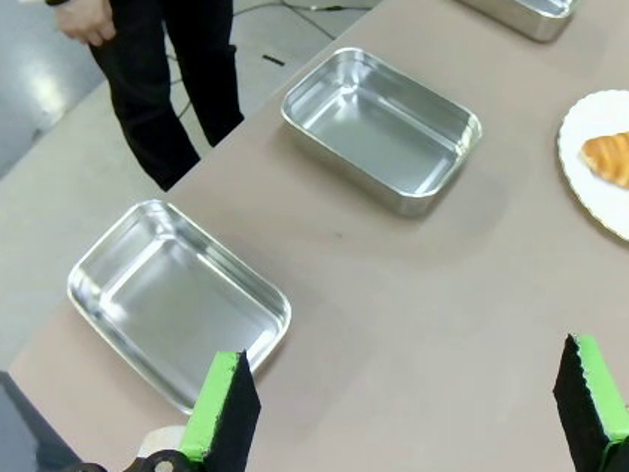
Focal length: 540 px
Prompt: Is the separation between pixel (574,312) and the camera under 9 in? (Y/N)
Response: N

Prompt: How much distance separates the camera from pixel (580,392)?
Response: Roughly 4.4 in

Prompt: Is the gap between the camera and the counter at pixel (454,284) smaller than 9 in? (Y/N)
Response: N

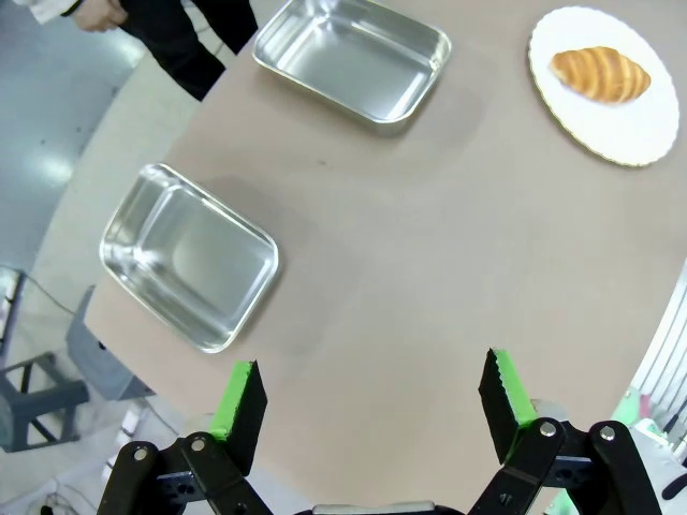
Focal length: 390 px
Prompt: Is the separation between the bread at pixel (601,74) and the camera under 30 in? (Y/N)
Response: Y

Prompt: How much distance separates the camera from pixel (185,372)?
Response: Roughly 15.6 in

Prompt: Is the gap between the camera and pixel (452,189) smaller than 20 in? (Y/N)
Response: Y

